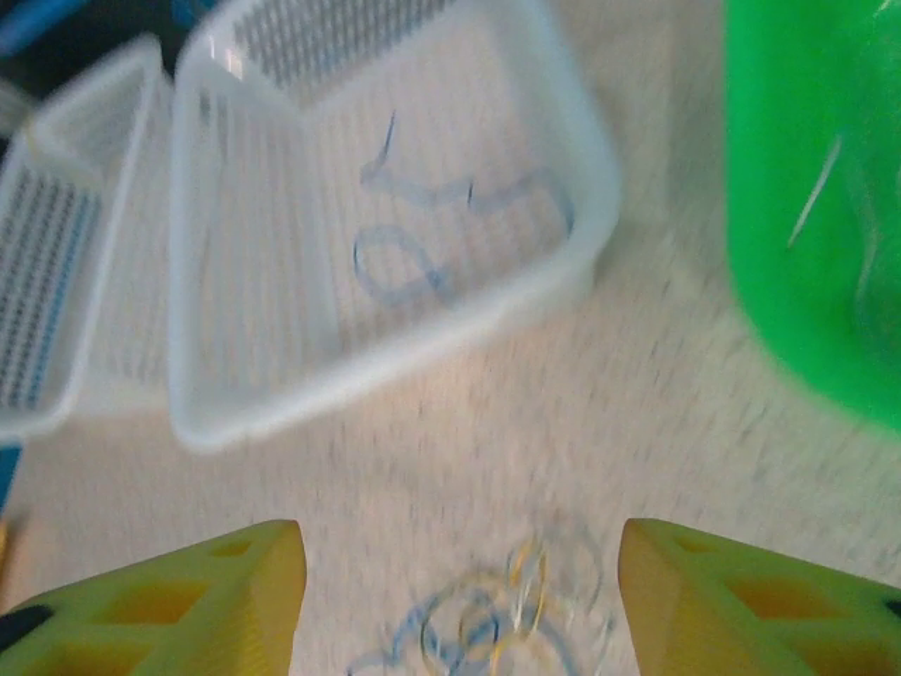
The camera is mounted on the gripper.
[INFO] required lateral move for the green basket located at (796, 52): right
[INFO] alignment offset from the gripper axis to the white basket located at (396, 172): left: 45 millimetres, up: 5 millimetres
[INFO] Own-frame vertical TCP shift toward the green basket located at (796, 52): up
